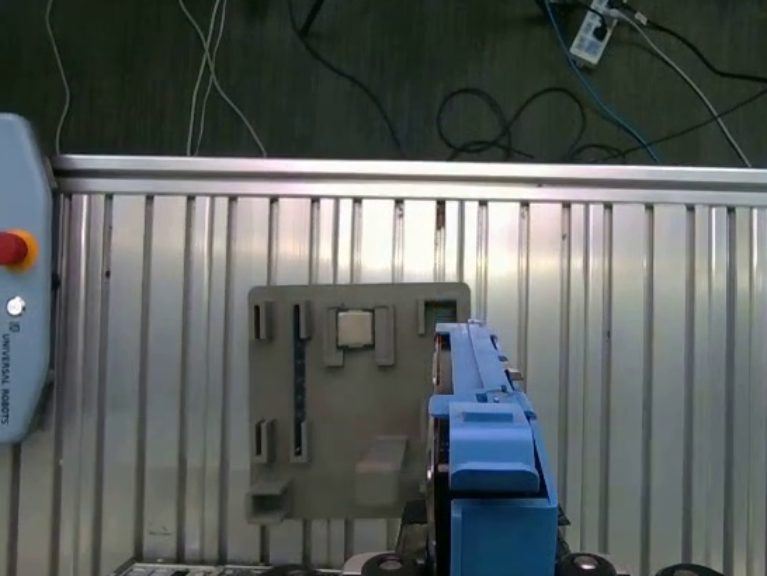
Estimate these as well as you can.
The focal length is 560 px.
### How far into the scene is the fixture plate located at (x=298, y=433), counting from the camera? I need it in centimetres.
~50.2 centimetres.

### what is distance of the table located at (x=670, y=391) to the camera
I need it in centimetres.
~52.8 centimetres.

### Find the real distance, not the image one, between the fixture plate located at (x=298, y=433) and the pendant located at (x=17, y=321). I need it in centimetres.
~27.0 centimetres.

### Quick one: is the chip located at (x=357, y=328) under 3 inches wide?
Yes.

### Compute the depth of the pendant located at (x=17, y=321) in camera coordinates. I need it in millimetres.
~492 millimetres.

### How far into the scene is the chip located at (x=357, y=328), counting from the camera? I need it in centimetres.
~51.2 centimetres.

